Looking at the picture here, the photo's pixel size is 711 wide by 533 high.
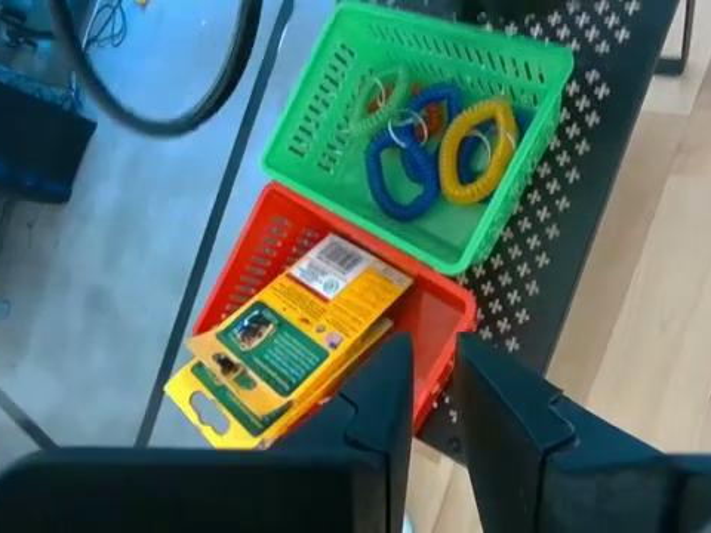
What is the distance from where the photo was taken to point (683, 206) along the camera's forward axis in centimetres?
34.7

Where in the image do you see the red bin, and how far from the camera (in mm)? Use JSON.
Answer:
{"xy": [436, 320], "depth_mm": 277}

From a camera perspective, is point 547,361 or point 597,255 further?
point 597,255

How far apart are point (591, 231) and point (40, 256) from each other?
289.9 cm

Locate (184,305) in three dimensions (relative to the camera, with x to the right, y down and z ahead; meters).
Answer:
(-0.655, 0.152, 1.888)

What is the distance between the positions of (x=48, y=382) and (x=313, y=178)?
250.2cm

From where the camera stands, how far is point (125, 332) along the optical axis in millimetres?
2055

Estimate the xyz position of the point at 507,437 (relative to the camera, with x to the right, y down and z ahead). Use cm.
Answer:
(2.3, 2.5, 6.9)

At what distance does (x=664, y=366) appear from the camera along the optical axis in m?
0.336

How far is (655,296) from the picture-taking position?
0.347m

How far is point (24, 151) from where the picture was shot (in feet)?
7.553

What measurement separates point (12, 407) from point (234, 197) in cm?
164.7

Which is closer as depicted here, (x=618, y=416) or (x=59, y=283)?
(x=618, y=416)

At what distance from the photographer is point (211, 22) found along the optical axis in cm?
215.7

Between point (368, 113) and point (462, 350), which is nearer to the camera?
point (462, 350)

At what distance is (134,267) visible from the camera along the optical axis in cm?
211.0

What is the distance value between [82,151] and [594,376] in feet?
8.966

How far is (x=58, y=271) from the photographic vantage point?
2.434m
